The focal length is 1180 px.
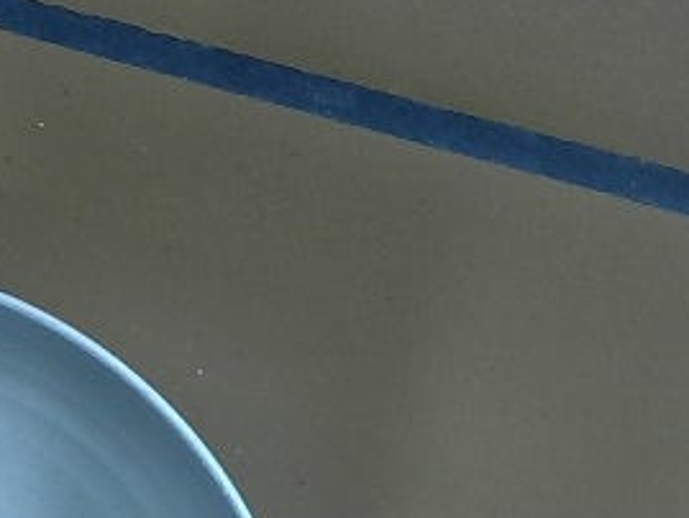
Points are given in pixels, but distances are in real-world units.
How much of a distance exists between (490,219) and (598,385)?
0.049m

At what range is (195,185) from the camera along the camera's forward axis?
301 millimetres

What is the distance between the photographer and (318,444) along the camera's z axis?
30.5 cm

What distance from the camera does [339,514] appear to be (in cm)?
30.6

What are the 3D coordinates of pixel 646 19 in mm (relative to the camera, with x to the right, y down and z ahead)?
(73, -58, 288)

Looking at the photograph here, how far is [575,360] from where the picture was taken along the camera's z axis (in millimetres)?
297

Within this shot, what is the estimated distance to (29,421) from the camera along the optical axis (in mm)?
303

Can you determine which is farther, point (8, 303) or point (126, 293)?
point (126, 293)

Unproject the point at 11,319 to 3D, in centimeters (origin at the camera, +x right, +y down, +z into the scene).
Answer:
(-8.1, 1.5, 28.5)

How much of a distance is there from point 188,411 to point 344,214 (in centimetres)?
6.6

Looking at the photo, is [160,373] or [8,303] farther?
[160,373]

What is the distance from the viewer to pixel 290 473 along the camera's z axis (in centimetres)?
30.6

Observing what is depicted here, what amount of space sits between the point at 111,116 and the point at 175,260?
41 millimetres

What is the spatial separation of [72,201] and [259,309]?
5.6 centimetres

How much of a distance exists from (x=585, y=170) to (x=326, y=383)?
3.29 inches

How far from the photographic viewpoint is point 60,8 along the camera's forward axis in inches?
11.83

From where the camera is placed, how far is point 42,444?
0.304m

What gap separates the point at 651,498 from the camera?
0.977 feet

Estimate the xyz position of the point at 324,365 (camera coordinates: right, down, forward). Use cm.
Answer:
(-0.5, 2.7, 30.3)
